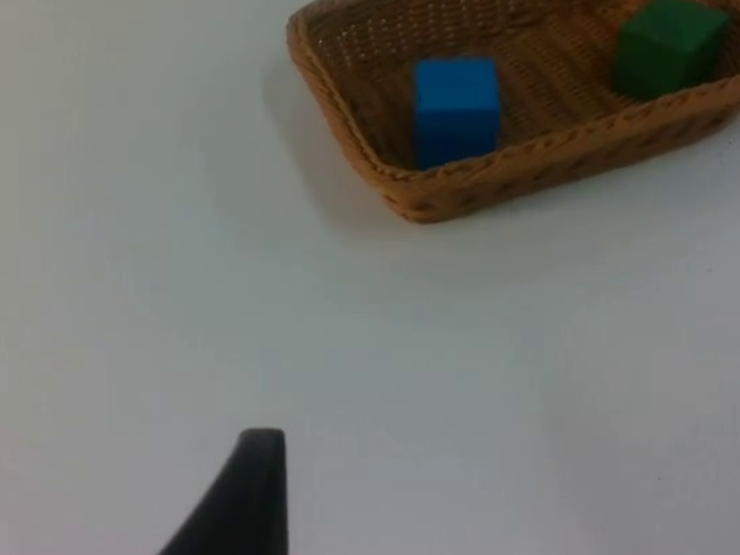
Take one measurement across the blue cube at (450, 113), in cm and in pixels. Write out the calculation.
Physical size ≈ 5.0 cm
Opposite edges: (414, 113), (500, 113)
Apparent size = 500 − 414 = 86 px
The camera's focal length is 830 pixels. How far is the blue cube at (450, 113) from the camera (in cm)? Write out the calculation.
Distance from the camera = focal length × physical size / apparent size = 830 × 5.0 / 86 = 48.3 cm
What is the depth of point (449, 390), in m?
0.447
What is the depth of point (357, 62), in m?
0.597
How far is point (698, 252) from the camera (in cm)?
49.3
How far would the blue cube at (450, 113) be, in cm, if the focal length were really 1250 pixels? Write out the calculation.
Distance from the camera = focal length × physical size / apparent size = 1250 × 5.0 / 86 = 72.7 cm
